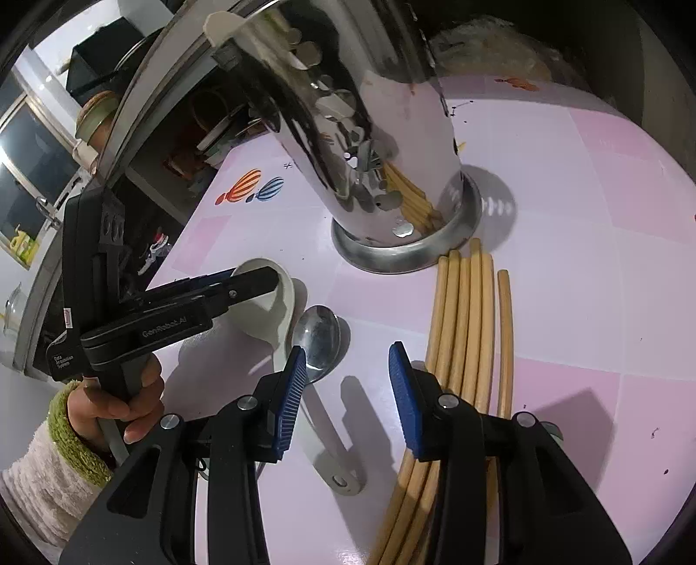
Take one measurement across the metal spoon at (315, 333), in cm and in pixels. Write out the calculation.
True size ≈ 4.2 cm
Endpoints: (306, 309), (329, 371)
Apparent size = √((329 - 306)² + (371 - 309)²) = 66 px
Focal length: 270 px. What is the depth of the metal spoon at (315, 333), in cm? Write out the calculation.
Depth = focal length · true size / apparent size = 270 · 4.2 / 66 = 17.2 cm
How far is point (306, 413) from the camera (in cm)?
15.5
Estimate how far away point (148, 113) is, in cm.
38.7
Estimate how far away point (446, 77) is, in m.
0.28
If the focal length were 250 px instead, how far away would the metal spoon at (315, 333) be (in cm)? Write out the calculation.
Depth = focal length · true size / apparent size = 250 · 4.2 / 66 = 15.9 cm
